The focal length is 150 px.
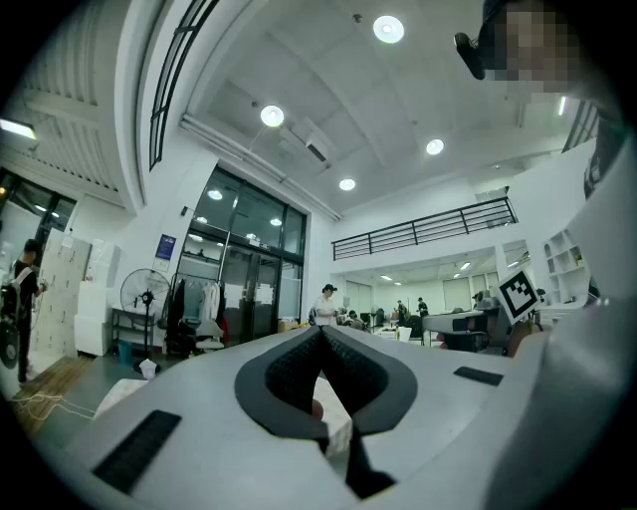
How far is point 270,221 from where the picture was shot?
4700 millimetres

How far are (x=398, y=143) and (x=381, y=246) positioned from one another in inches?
138.38

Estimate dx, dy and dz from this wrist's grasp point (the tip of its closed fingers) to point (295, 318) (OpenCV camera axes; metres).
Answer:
(-0.755, 2.097, 4.588)

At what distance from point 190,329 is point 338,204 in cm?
673.2

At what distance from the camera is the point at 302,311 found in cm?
482.1

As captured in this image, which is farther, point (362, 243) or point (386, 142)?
point (362, 243)

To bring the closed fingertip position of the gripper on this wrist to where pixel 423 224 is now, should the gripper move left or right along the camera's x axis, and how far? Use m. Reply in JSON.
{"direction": "right", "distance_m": 3.353}

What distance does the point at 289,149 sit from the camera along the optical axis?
386.1 cm

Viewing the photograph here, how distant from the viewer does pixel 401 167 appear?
15.546 feet

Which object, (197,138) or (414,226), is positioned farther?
(414,226)

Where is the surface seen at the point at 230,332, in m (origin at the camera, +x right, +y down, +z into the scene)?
(-2.103, 1.908, 3.085)

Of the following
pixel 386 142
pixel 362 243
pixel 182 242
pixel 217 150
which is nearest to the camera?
pixel 182 242

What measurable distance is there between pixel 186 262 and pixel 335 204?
5.938m

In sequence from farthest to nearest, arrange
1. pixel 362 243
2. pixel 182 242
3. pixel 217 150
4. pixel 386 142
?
pixel 362 243
pixel 386 142
pixel 217 150
pixel 182 242

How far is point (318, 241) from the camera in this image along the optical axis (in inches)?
226.47

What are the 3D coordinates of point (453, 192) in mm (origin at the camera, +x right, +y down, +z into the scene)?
(4514, -2014, 3807)

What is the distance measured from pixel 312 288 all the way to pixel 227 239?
3.038 m

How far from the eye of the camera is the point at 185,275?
237.5 centimetres

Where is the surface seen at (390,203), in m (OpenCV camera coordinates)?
(2.782, -1.891, 5.271)

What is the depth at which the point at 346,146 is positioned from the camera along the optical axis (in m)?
4.281

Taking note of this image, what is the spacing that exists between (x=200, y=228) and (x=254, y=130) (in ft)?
10.781

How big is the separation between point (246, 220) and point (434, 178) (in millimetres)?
6568

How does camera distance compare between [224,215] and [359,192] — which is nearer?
[224,215]

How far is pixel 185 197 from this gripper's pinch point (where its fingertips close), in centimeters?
394.7

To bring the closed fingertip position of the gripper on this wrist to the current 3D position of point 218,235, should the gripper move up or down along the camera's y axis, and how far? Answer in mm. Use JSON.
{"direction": "up", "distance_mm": 476}

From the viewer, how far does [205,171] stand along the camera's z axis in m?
2.898

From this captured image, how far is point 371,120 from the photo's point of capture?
335.7 cm
